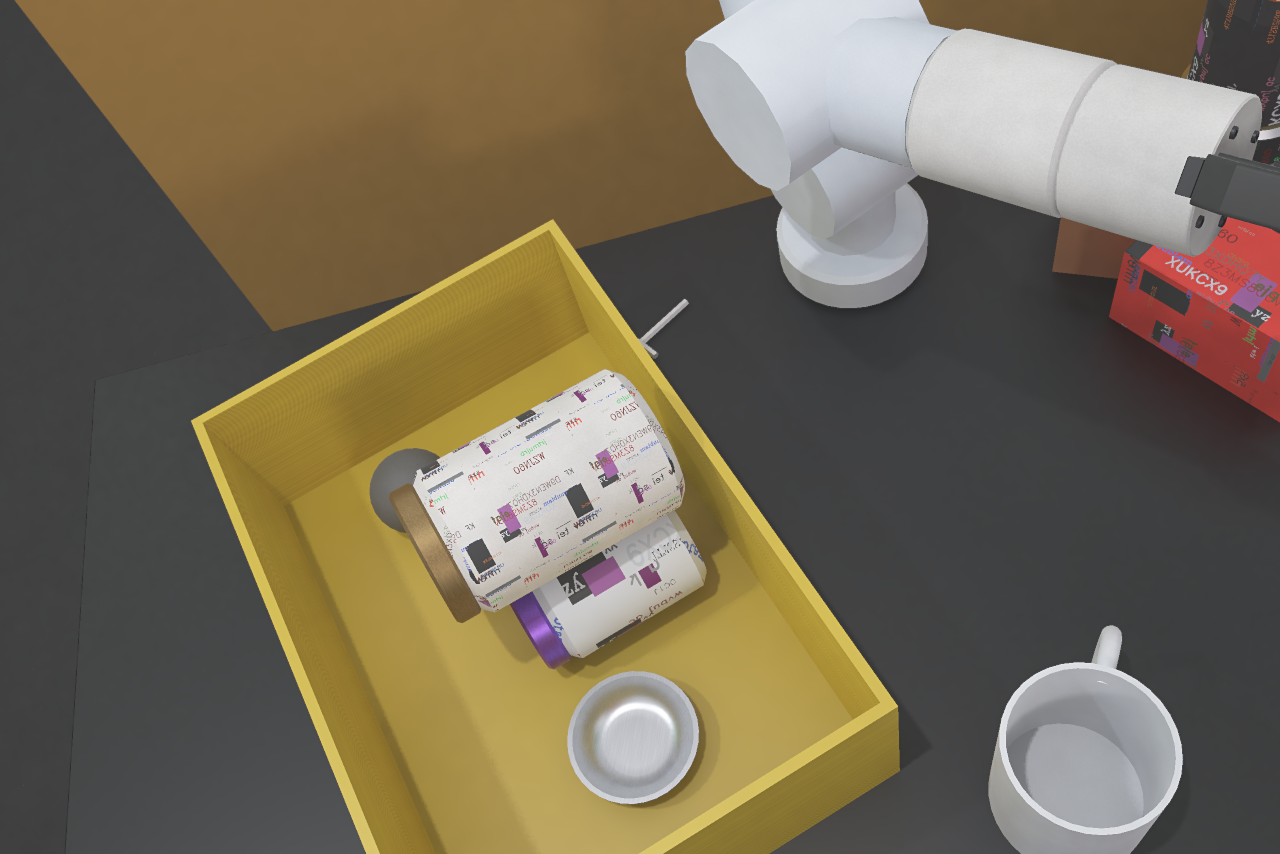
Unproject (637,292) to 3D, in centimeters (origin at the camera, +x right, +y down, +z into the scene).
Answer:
(-0.2, -9.9, 90.0)

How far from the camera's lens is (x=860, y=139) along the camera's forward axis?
1.779 feet

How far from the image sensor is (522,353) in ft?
2.844

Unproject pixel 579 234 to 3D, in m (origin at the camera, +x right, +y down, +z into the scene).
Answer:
(-0.068, -0.217, 1.380)

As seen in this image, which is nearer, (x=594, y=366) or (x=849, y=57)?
(x=849, y=57)

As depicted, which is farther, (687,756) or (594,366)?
(594,366)

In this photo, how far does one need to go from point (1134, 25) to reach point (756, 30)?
2.937 feet

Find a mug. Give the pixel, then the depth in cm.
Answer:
(1083,759), 67.6 cm

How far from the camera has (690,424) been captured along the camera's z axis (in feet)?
2.280

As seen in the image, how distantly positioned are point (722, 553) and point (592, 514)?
152 millimetres

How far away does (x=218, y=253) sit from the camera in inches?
51.21

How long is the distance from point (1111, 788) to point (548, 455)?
35.4 cm

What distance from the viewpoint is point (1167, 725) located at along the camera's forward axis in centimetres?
58.9

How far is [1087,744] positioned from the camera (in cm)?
68.0

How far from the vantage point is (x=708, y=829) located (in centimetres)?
58.8

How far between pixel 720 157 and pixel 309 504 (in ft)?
2.156

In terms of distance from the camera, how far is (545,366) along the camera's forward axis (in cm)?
87.9

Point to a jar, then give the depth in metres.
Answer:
[611,591], 0.712 metres

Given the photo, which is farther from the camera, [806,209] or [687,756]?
[806,209]
